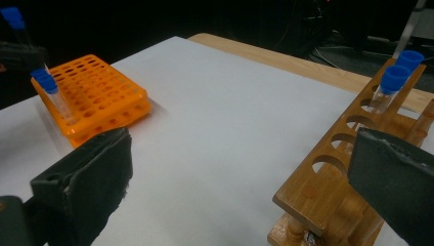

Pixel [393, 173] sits 2.6 inches from the camera.
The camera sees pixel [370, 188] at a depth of 3.0 inches.
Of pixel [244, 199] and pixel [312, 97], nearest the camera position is pixel [244, 199].
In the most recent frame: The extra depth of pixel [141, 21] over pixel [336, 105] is 32.0 inches.
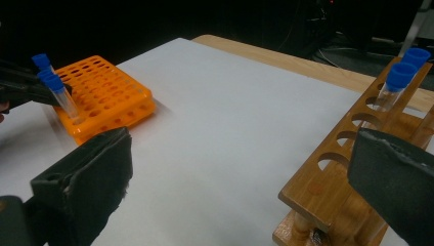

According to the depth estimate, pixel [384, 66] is 60.7 inches from the camera.
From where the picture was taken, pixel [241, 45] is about 23.7 inches away.
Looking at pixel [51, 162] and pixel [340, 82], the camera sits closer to pixel [51, 162].
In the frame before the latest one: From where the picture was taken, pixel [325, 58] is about 67.0 inches away.
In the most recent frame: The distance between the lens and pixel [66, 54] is 35.7 inches.
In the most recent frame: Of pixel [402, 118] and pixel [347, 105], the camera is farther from pixel [347, 105].
